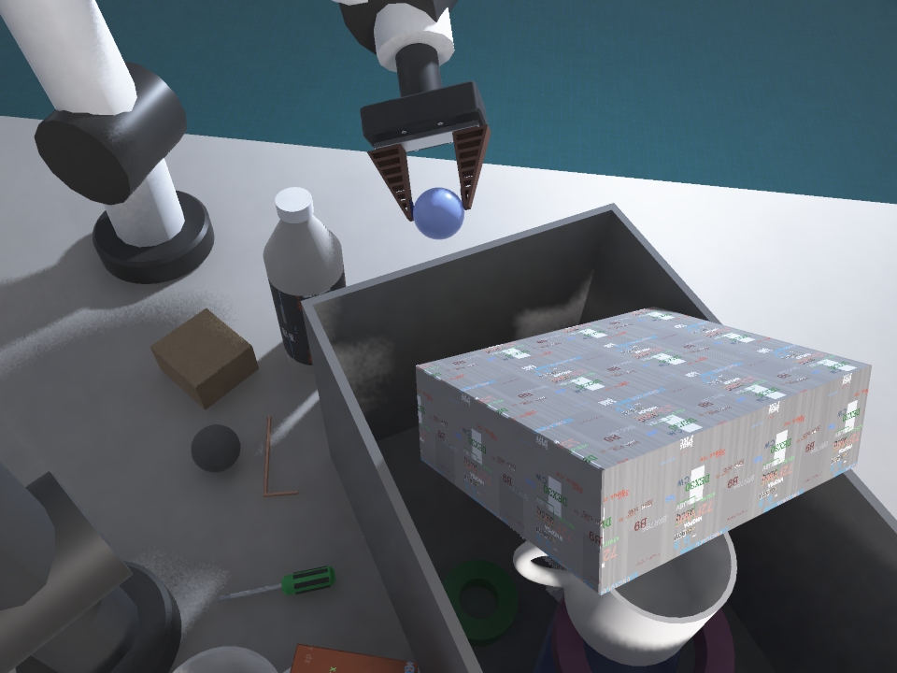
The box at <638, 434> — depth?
33.1 cm

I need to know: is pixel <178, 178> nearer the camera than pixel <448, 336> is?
no

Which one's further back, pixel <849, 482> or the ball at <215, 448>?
the ball at <215, 448>

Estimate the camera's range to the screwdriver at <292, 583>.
58.0 cm

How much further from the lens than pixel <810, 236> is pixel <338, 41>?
187.1 cm

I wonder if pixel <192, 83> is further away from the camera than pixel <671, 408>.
yes

